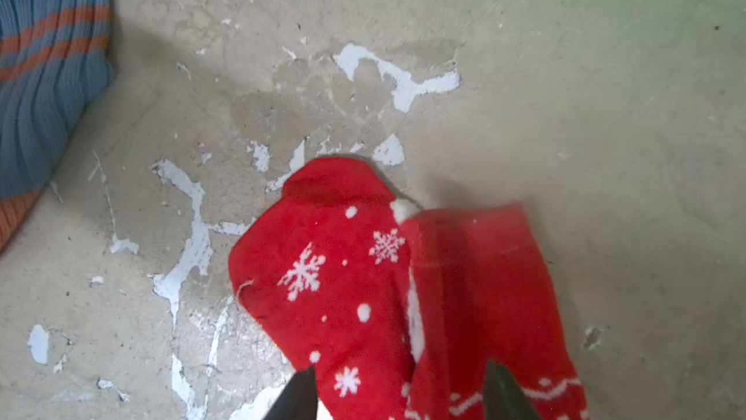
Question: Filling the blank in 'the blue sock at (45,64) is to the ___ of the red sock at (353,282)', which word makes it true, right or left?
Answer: Left.

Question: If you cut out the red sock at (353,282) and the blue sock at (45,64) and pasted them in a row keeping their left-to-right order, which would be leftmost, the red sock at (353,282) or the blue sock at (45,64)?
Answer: The blue sock.

